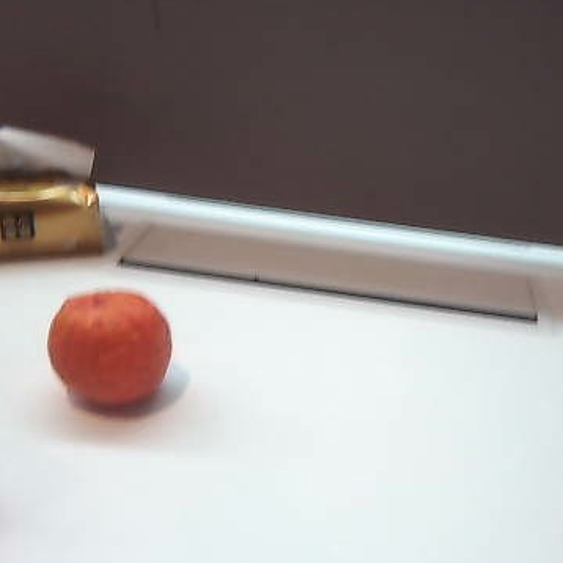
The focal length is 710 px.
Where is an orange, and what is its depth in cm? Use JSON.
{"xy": [110, 340], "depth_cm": 41.8}
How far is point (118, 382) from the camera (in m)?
0.428
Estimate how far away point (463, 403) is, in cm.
50.0
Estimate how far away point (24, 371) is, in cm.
47.8
